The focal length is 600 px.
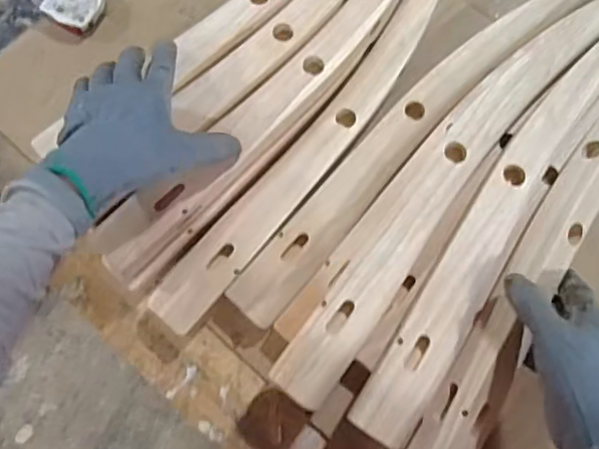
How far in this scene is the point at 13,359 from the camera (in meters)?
1.299

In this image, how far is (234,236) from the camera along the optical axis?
0.499 meters

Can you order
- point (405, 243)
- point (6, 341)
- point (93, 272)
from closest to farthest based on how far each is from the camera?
point (6, 341), point (405, 243), point (93, 272)

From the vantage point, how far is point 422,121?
521mm

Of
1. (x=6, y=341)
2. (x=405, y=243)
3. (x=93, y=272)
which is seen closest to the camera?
(x=6, y=341)

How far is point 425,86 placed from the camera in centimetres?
52.3

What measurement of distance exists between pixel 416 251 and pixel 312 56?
0.184m

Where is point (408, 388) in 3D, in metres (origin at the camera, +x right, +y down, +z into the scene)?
(0.079, 0.114, 0.445)

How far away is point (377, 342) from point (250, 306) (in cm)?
10.2

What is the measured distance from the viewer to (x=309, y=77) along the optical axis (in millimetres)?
495

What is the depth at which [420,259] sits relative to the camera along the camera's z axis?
1.612 ft

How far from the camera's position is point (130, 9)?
571mm

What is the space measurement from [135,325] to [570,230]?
1.185 ft

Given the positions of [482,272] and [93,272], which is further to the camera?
[93,272]

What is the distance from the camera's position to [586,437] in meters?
0.371

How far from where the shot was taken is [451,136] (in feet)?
1.585

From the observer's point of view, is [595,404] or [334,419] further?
[334,419]

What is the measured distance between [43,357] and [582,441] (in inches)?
46.01

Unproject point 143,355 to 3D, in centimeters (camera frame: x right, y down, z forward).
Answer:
(-12.7, 10.4, 51.3)

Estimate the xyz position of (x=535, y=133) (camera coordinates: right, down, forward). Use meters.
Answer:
(0.196, -0.076, 0.484)

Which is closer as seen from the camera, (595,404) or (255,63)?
(595,404)

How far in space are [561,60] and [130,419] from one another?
1095 millimetres

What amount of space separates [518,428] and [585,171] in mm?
212
